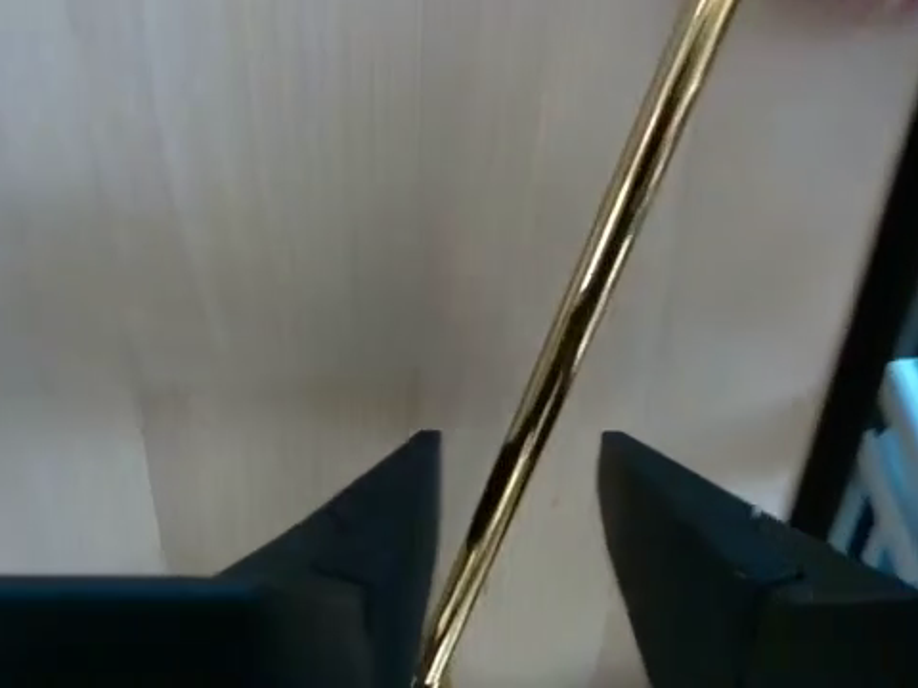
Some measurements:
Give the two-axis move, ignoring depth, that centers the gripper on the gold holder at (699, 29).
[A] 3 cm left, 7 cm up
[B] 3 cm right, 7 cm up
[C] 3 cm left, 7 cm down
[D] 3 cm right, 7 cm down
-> B
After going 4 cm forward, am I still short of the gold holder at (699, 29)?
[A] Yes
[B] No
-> B
